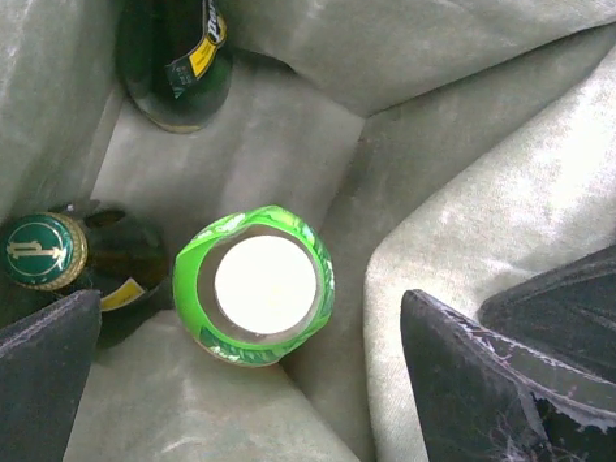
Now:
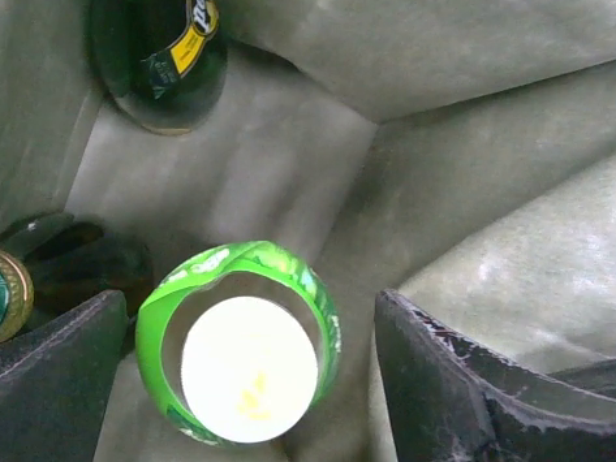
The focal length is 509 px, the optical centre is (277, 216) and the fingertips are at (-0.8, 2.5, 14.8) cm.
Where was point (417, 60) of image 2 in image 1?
[389, 56]
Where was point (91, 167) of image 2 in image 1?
[113, 162]
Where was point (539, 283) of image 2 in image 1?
[486, 220]
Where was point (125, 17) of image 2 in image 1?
[151, 30]
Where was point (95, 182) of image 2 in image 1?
[117, 175]
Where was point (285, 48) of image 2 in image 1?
[282, 52]
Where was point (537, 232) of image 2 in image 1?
[482, 180]
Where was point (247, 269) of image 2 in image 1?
[262, 222]
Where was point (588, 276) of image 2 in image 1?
[520, 210]
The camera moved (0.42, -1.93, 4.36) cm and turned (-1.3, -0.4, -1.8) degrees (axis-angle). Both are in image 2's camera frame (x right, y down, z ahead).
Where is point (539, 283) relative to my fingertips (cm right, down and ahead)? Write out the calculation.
Match in image 1: (486, 220)
Lens distortion: small
Without the rotation = (486, 220) rotated by (1.3, 0.4, 1.8) degrees = (490, 215)
Shift in y = 215 - 283 = -68 px
Pixels from centre = 215 - 216 = -1 px
Depth = (focal length * move down - pixels from centre * move ahead) / shift = (509 * (-1.93) - (-1) * 4.36) / (-68) = (-982.37 - (-4.36)) / (-68) = -978.01 / (-68) = 14.4 cm
Right of the camera = (x - centre x) * depth / focal length = (539 - 277) * 14.4 / 509 = 7.4 cm
Down from the camera = (y - centre y) * depth / focal length = (283 - 216) * 14.4 / 509 = 1.9 cm
Offset = (right, down, depth) - fingertips = (7.4, 1.9, 14.4) - (-0.8, 2.5, 14.8) = (8.2, -0.6, -0.4) cm
Between the fingers? no
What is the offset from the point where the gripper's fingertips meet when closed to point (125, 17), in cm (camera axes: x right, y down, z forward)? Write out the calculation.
Match in image 1: (151, 30)
Lens distortion: small
Without the rotation = (151, 30) rotated by (1.3, 0.4, 1.8) degrees = (160, 13)
Shift in x = 160 - 125 = 35 px
Pixels from centre = 160 - 277 = -117 px
Depth = (focal length * move right - pixels from centre * move ahead) / shift = (509 * 0.42 - (-117) * 4.36) / 35 = (213.78 - (-510.12)) / 35 = 723.9 / 35 = 20.7 cm
Right of the camera = (x - centre x) * depth / focal length = (125 - 277) * 20.7 / 509 = -6.2 cm
Down from the camera = (y - centre y) * depth / focal length = (17 - 216) * 20.7 / 509 = -8.1 cm
Offset = (right, down, depth) - fingertips = (-6.2, -8.1, 20.7) - (-0.8, 2.5, 14.8) = (-5.4, -10.6, 5.9) cm
Between the fingers? no
